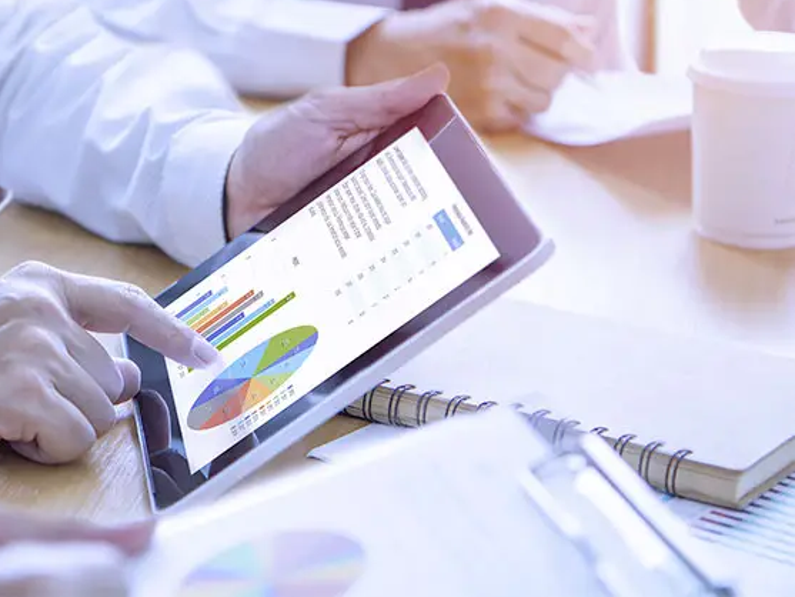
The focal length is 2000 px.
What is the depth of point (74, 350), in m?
0.941
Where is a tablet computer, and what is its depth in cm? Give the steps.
Location: (328, 302)
Endpoints: (146, 459), (491, 164)
Apparent span = √((491 - 146)² + (459 - 164)²) = 454 px
Real span ≈ 20.9 cm
Distance from the camera = focal length × real span / apparent span = 2000 × 20.9 / 454 = 92.1 cm
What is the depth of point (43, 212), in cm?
123.3
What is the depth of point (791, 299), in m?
1.046
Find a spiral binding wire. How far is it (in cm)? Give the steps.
Location: (531, 416)
Endpoints: (363, 396), (685, 459)
Apparent span = √((685 - 363)² + (459 - 396)²) = 328 px
Real span ≈ 14.8 cm
Distance from the camera = focal length × real span / apparent span = 2000 × 14.8 / 328 = 90.2 cm
